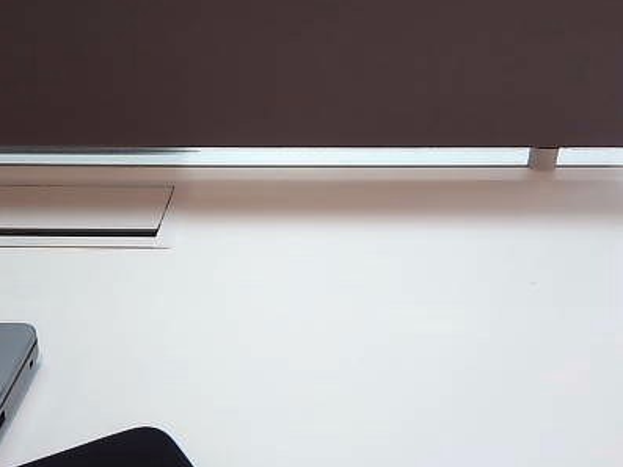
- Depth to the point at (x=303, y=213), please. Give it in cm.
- ~55.1 cm
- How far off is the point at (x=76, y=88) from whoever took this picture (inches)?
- ~22.9 in
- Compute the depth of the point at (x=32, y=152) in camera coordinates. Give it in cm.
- ~64.4 cm
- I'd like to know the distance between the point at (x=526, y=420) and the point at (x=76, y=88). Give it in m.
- ~0.434 m
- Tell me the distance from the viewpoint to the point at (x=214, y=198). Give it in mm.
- ~575 mm
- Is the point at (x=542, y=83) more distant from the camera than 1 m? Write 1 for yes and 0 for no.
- 0
